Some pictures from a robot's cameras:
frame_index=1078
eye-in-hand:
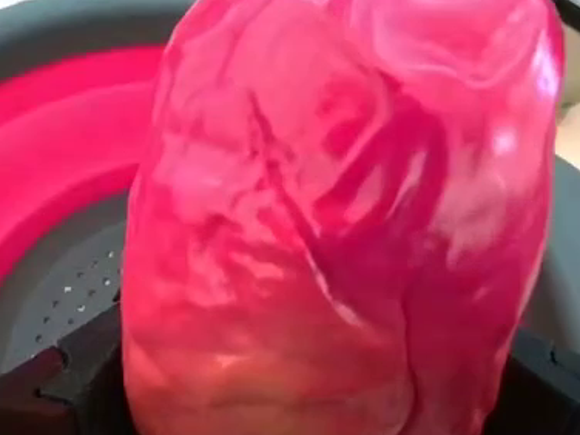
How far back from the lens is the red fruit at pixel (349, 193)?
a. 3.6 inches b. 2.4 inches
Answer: b. 2.4 inches
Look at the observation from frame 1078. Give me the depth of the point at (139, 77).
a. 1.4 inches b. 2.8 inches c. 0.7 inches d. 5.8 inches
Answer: d. 5.8 inches
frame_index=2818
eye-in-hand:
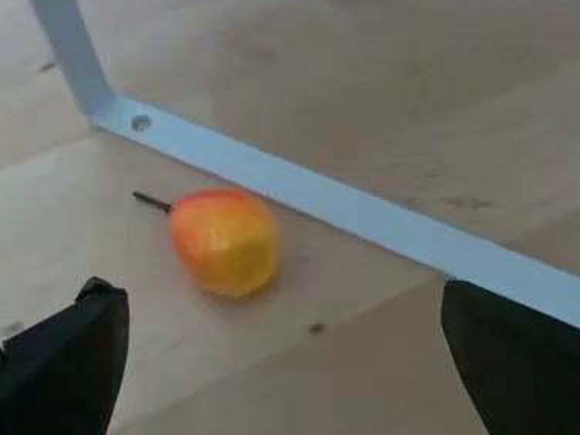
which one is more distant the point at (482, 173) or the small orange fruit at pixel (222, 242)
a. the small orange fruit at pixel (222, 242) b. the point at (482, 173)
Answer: b. the point at (482, 173)
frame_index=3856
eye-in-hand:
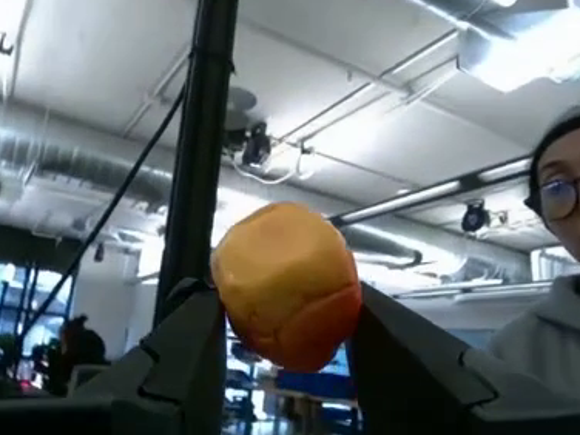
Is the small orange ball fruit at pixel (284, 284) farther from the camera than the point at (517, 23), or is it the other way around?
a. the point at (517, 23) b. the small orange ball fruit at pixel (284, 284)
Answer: a. the point at (517, 23)
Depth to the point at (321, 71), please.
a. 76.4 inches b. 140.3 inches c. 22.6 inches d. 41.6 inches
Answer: b. 140.3 inches
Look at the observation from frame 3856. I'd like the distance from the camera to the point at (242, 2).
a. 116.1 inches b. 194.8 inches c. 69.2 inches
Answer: a. 116.1 inches
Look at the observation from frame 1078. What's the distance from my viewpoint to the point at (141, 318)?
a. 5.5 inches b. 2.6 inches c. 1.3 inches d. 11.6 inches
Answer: b. 2.6 inches
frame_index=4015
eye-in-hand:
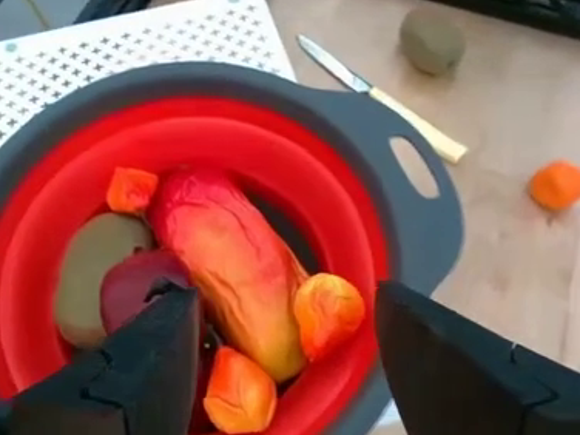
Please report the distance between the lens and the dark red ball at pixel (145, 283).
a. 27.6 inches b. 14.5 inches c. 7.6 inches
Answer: c. 7.6 inches
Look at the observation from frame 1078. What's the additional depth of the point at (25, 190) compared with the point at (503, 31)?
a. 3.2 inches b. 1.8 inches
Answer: a. 3.2 inches
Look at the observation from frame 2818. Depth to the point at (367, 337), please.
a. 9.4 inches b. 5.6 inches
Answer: b. 5.6 inches
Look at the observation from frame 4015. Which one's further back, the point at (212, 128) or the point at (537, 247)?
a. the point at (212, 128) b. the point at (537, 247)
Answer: b. the point at (537, 247)
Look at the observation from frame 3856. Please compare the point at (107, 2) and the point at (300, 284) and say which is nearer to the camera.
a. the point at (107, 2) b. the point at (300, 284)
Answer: b. the point at (300, 284)
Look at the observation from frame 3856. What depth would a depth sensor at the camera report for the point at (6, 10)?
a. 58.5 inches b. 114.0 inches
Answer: b. 114.0 inches
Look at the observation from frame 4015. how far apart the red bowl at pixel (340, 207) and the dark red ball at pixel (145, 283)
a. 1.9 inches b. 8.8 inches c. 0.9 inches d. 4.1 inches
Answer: d. 4.1 inches
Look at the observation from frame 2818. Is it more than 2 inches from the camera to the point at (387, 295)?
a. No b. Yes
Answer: b. Yes
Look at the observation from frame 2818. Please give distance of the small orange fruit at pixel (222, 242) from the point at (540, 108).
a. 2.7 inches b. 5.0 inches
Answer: b. 5.0 inches
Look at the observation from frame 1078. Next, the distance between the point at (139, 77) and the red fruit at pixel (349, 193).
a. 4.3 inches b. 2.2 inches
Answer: a. 4.3 inches
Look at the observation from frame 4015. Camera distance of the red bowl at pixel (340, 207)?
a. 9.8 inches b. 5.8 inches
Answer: a. 9.8 inches
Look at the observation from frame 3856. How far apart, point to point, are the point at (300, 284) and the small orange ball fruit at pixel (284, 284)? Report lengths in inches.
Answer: 0.1 inches
